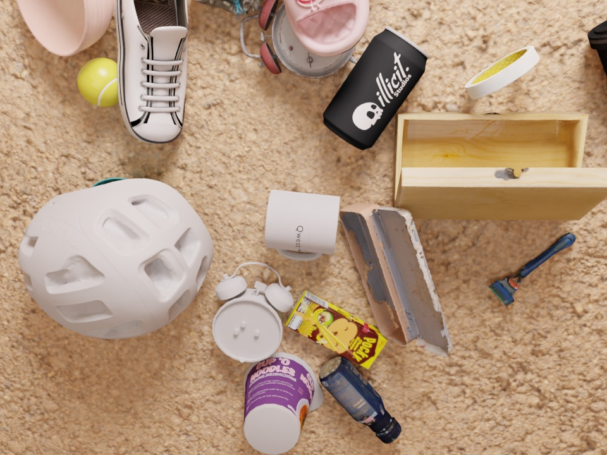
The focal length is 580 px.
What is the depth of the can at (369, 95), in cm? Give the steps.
Endpoints: (409, 40), (341, 137)
Physical size ~ 15.7 cm
Size in the image = sqrt((409 - 341)**2 + (137 - 40)**2) = 118 px
Distance = focal length * physical size / size in the image = 580 * 15.7 / 118 = 77.2 cm
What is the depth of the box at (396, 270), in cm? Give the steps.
Endpoints: (374, 203), (423, 348)
Physical size ~ 21.2 cm
Size in the image = sqrt((423 - 374)**2 + (348 - 203)**2) = 153 px
Distance = focal length * physical size / size in the image = 580 * 21.2 / 153 = 80.4 cm
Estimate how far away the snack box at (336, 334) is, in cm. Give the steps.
Endpoints: (294, 306), (380, 352)
Physical size ~ 15.1 cm
Size in the image = sqrt((380 - 294)**2 + (352 - 306)**2) = 98 px
Distance = focal length * physical size / size in the image = 580 * 15.1 / 98 = 89.4 cm
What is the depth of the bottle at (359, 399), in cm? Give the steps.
Endpoints: (325, 362), (395, 439)
Physical size ~ 16.5 cm
Size in the image = sqrt((395 - 325)**2 + (439 - 362)**2) = 104 px
Distance = focal length * physical size / size in the image = 580 * 16.5 / 104 = 92.0 cm
